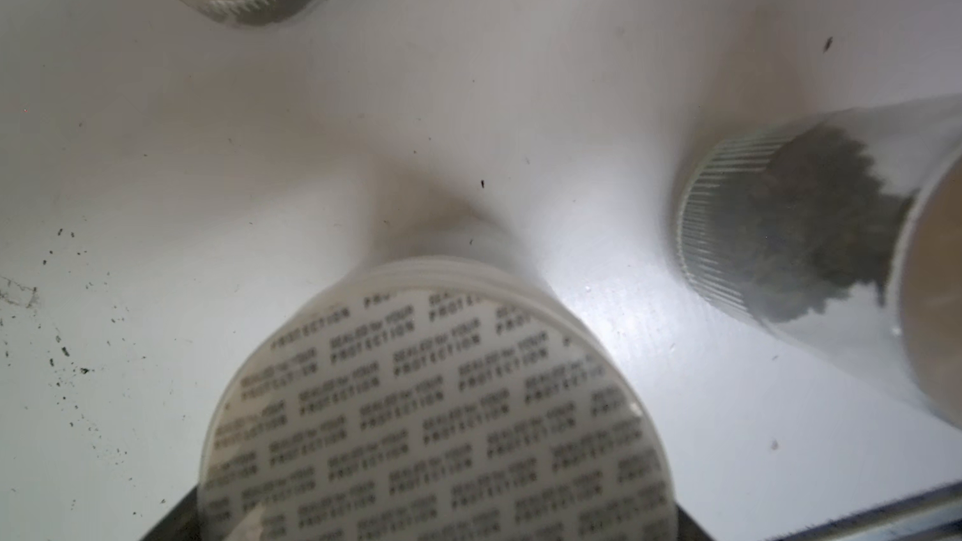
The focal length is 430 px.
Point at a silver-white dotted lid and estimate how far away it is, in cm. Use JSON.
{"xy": [435, 483], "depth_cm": 7.0}
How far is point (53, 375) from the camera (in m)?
0.23
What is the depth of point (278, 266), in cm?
21.3
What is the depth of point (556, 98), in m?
0.19
